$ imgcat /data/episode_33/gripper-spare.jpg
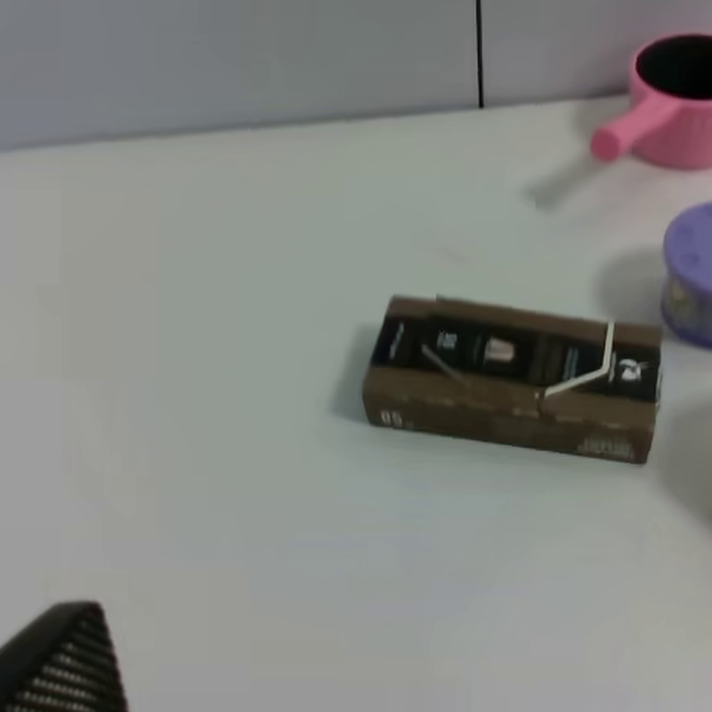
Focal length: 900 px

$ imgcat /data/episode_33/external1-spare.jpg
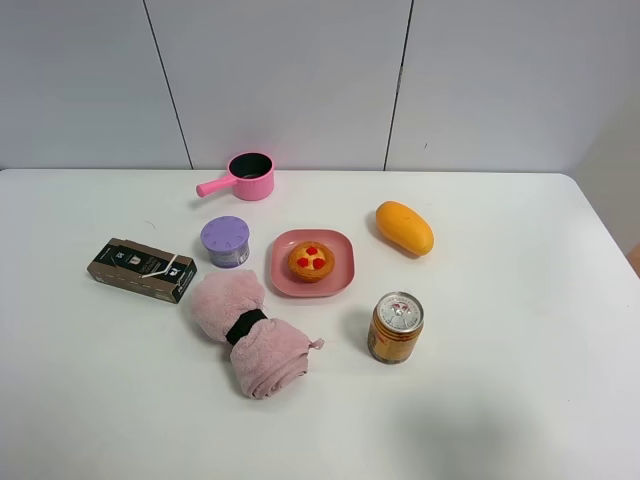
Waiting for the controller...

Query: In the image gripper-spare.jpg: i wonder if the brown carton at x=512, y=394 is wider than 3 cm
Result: yep
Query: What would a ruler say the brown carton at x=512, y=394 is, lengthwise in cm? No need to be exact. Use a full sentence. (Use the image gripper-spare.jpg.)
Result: Measured end to end, the brown carton at x=512, y=394 is approximately 16 cm.
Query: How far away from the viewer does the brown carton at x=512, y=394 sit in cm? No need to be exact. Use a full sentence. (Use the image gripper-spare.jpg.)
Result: The camera depth at the brown carton at x=512, y=394 is 47 cm.
